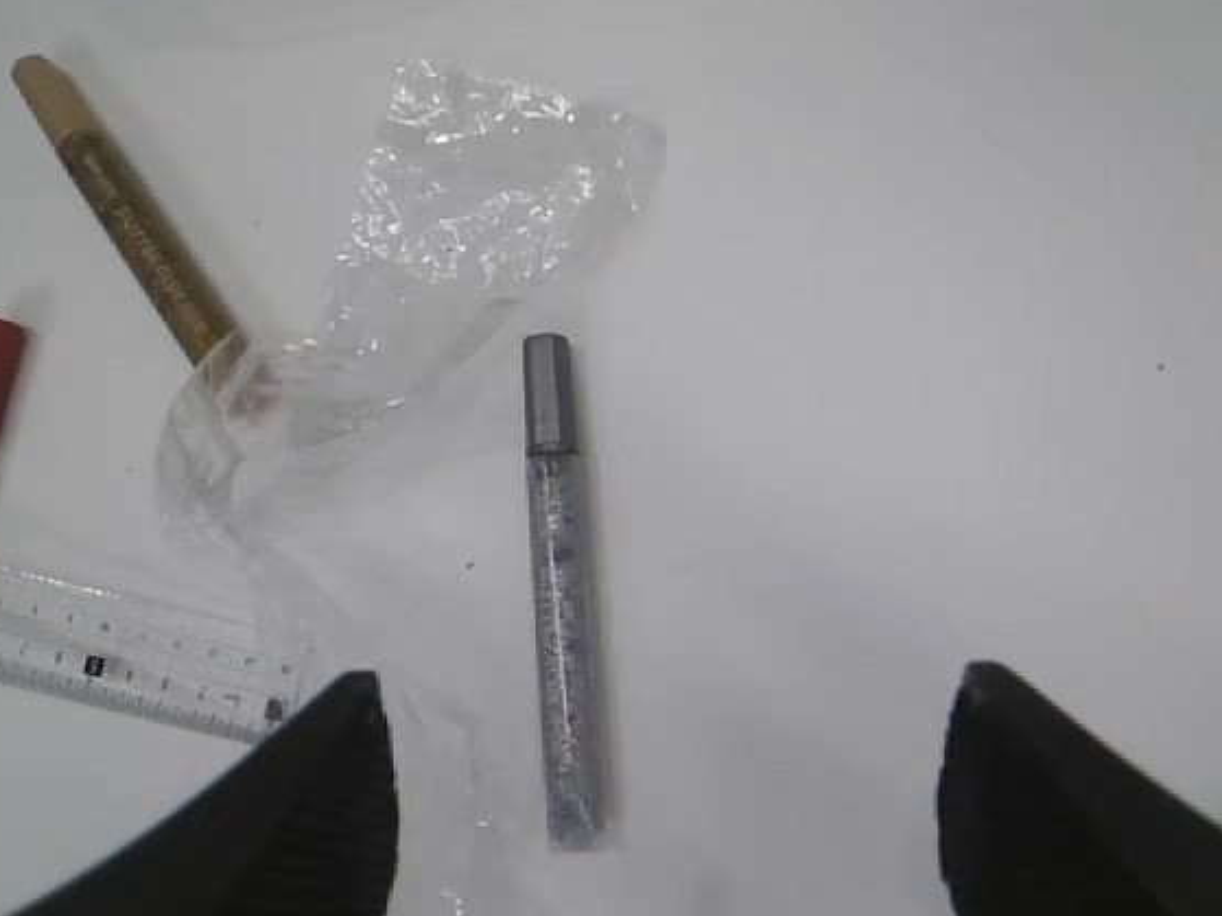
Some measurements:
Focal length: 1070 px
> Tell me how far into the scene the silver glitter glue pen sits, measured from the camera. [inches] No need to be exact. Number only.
11
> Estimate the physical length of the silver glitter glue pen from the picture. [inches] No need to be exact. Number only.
5
